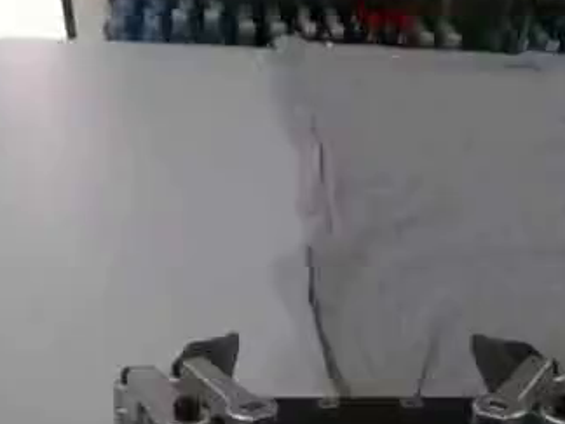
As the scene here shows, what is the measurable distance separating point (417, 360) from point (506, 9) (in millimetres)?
1199

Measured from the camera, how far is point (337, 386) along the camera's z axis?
258mm

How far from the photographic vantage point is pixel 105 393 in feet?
0.825

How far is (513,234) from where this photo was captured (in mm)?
362

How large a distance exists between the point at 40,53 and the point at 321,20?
3.201ft

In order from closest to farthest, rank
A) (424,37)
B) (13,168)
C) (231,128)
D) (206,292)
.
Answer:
(206,292) → (13,168) → (231,128) → (424,37)

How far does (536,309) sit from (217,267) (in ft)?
0.577

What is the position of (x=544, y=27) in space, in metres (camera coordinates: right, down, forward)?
(0.714, -0.502, 1.503)

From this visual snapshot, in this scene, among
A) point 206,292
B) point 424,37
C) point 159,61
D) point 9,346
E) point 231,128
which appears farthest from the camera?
point 424,37

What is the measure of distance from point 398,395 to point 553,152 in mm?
298

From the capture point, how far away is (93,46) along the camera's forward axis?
58.4cm

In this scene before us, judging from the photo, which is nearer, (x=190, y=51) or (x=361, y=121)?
(x=361, y=121)

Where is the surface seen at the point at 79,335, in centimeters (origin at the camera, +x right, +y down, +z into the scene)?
(-9.4, 5.8, 27.7)

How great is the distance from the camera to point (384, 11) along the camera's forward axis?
141.8cm

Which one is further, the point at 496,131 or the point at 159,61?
the point at 159,61

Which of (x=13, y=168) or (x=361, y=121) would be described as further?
(x=361, y=121)

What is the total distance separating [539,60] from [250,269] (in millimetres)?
493

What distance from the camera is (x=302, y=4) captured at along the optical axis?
1483mm

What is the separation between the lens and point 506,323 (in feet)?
0.964

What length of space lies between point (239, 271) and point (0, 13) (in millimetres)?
1921

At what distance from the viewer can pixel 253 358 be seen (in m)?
0.270

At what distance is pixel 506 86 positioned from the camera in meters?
0.571

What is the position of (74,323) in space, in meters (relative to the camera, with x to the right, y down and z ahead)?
(-0.099, 0.053, 0.283)
